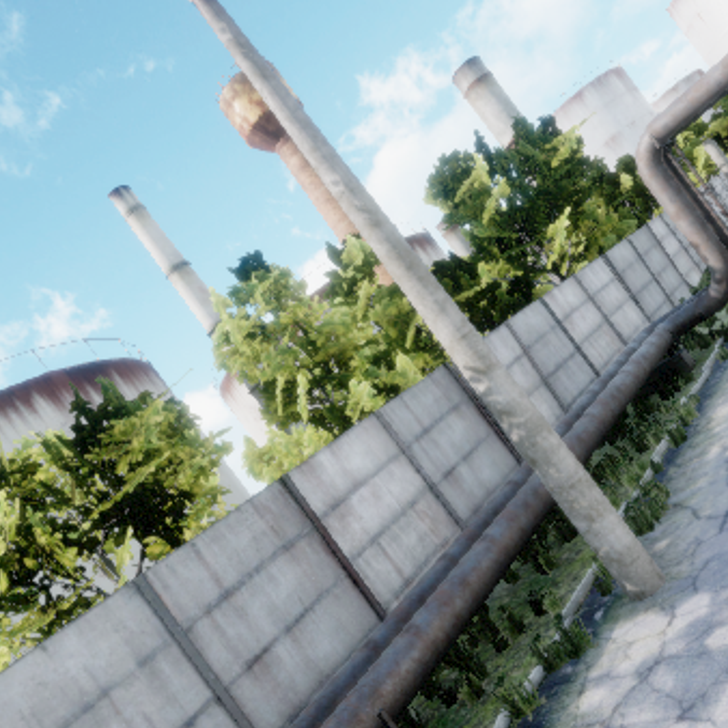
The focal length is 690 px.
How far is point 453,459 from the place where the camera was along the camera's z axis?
14188 mm

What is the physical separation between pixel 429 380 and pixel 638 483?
5.79 metres

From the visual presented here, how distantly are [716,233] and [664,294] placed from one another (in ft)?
32.3

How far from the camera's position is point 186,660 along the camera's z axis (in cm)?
895

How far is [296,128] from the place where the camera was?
8154 mm

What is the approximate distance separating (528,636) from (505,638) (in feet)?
1.89

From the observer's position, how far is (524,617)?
9381 millimetres

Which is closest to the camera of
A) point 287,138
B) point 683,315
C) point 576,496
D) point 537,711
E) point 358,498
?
point 537,711

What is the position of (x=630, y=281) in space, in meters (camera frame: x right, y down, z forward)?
(9.76, -2.97, 24.68)

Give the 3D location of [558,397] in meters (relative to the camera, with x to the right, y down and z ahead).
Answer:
(5.15, 0.90, 17.64)

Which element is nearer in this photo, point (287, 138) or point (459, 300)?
point (459, 300)

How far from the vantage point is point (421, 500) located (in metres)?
13.0

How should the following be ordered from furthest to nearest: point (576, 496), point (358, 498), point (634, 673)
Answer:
1. point (358, 498)
2. point (576, 496)
3. point (634, 673)

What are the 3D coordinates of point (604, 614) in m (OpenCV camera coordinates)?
(2.85, 2.97, 7.73)

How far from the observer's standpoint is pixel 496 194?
2290 centimetres

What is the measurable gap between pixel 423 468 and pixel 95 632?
6774 millimetres

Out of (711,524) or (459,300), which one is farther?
(459,300)

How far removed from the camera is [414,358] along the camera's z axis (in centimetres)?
2159

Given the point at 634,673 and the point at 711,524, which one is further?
the point at 711,524

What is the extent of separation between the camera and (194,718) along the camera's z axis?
28.3 feet

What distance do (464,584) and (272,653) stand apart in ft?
10.3

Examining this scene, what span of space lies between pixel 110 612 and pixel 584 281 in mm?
18370

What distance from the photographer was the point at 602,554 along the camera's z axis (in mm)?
7544
